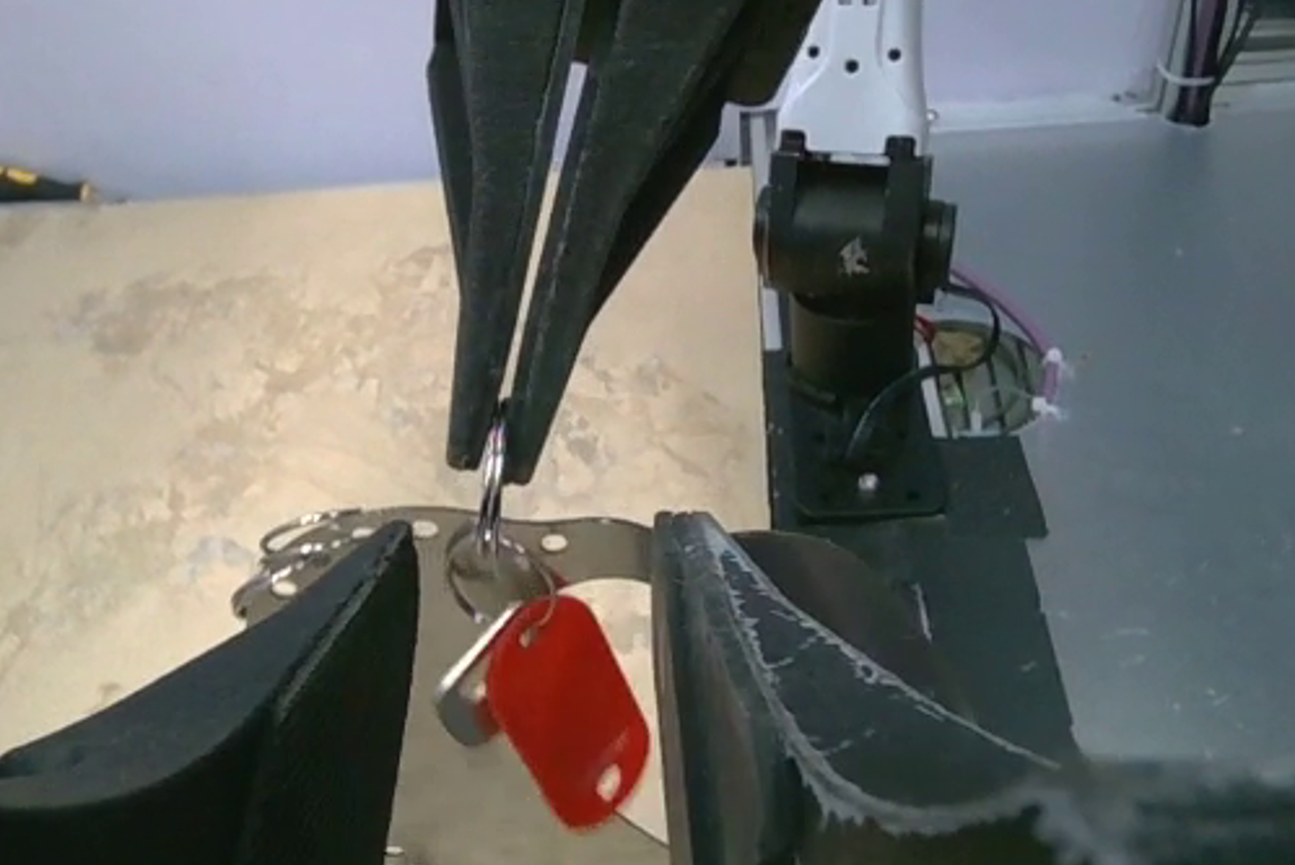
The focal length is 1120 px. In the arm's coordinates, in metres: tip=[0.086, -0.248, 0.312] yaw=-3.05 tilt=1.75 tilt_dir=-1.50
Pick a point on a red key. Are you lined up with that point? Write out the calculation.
Red key: pixel (556, 687)
Where the gripper would land if lowered vertically: (599, 751)
Error right in the image ≈ -0.006 m
Error up in the image ≈ 0.005 m
Image right, in the arm's axes = (cos(yaw), sin(yaw)) = (cos(-3.05), sin(-3.05)) = (-0.996, -0.091)
Image up, in the arm's axes = (-sin(yaw), cos(yaw)) = (0.091, -0.996)
Move = error right * image right + error up * image up = -0.006 * (-0.996, -0.091) + 0.005 * (0.091, -0.996) = (0.006, -0.004) m
Target = tip + move = (0.086, -0.248) + (0.006, -0.004) = (0.092, -0.252) m
Distance to move = sqrt(0.006^2 + (-0.004)^2) = 0.007 m
Lined up (within 0.02 m)? 0.007 < 0.02, so yes
